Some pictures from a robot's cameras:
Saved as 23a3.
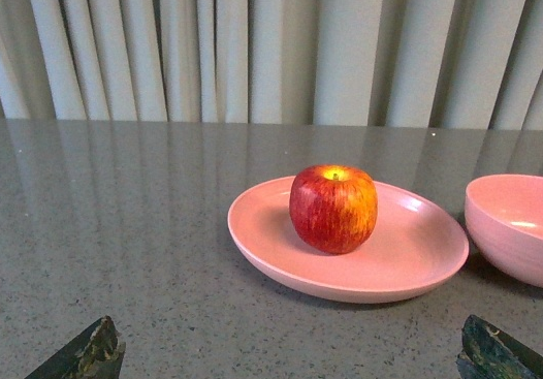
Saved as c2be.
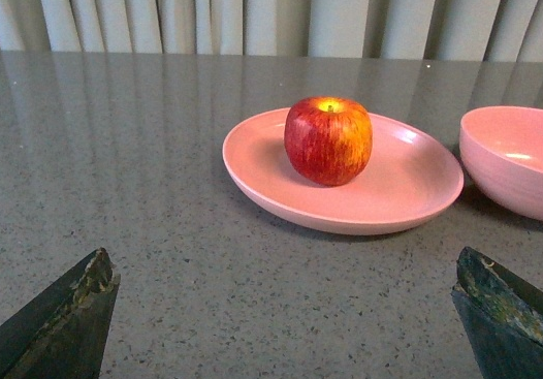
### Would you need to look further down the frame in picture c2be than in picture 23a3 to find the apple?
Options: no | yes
no

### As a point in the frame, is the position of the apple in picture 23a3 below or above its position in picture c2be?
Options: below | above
below

